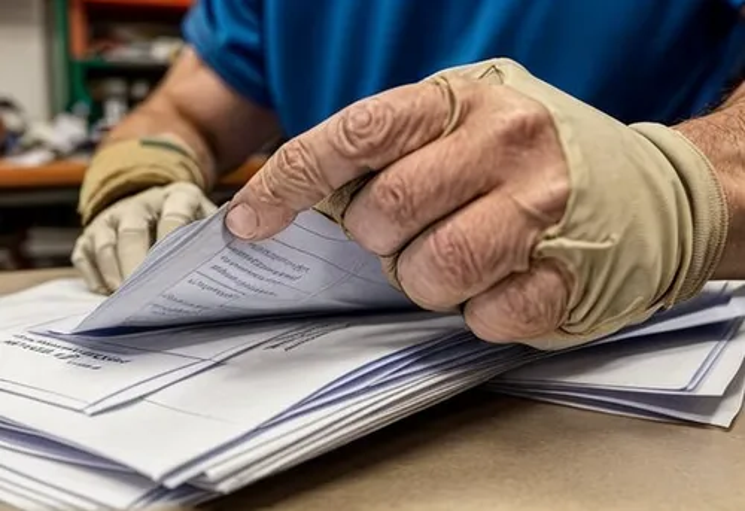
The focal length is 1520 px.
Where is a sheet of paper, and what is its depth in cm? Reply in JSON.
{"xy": [248, 277], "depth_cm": 62.9}
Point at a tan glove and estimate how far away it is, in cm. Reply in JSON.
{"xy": [610, 209], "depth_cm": 56.7}
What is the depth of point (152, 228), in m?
0.817
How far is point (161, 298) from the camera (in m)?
0.631
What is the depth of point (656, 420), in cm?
63.1
